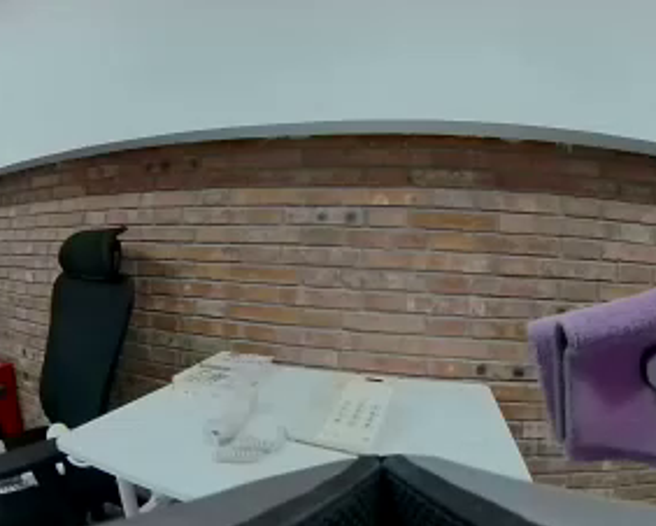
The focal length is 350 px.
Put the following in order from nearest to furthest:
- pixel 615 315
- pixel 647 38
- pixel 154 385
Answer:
pixel 615 315
pixel 647 38
pixel 154 385

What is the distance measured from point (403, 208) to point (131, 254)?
96.0cm

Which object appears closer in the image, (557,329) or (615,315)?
(615,315)

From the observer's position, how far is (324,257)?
1018mm

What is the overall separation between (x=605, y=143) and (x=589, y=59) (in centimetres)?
22.4

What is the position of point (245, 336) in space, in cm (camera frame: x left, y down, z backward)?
(26.1, 22.7, -108.3)

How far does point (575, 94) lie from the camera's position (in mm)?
706

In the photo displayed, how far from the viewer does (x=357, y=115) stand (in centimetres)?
85.2

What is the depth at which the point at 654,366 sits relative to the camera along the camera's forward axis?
0.462 feet

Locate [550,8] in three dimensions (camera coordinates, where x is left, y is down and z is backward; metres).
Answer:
(-0.560, -0.690, -0.711)

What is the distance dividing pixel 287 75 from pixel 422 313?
0.747 m

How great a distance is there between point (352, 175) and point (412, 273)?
0.329 meters

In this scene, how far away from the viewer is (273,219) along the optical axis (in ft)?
3.483

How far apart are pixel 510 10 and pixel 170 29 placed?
101.7 cm

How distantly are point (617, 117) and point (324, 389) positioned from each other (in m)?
0.971

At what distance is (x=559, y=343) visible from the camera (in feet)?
0.586

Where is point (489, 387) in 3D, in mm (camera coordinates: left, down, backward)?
(-452, 352, -888)

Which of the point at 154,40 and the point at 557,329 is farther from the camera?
the point at 154,40

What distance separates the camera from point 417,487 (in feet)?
0.270

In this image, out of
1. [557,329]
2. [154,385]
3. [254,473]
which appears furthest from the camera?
[154,385]

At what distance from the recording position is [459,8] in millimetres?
778

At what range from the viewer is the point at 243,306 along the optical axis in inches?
42.74

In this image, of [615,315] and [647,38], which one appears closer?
[615,315]
